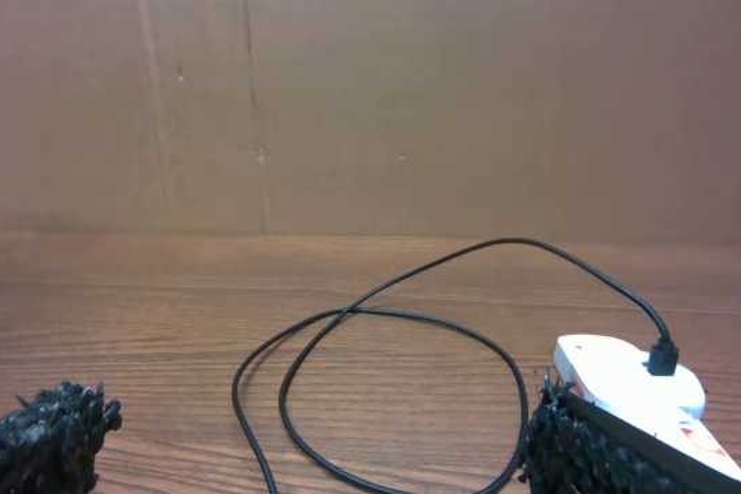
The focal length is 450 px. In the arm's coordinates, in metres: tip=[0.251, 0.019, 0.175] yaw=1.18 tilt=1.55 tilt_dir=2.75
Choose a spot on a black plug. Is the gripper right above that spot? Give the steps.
Black plug: pixel (664, 350)
Spot straight below the gripper: below the picture
Offset right in the picture ~ 0.209 m
Offset up in the picture ~ 0.151 m
Picture right, in the arm's axes = (cos(yaw), sin(yaw)) = (cos(1.18), sin(1.18)) = (0.381, 0.925)
Picture up, in the arm's axes = (-sin(yaw), cos(yaw)) = (-0.925, 0.381)
Move = offset right * picture right + offset up * picture up = 0.209 * (0.381, 0.925) + 0.151 * (-0.925, 0.381) = (-0.060, 0.251) m
Target = tip + move = (0.251, 0.019) + (-0.060, 0.251) = (0.191, 0.270) m
Distance to move = sqrt((-0.060)**2 + 0.251**2) = 0.258 m
Lined up (within 0.02 m)? 0.258 >= 0.02, so no
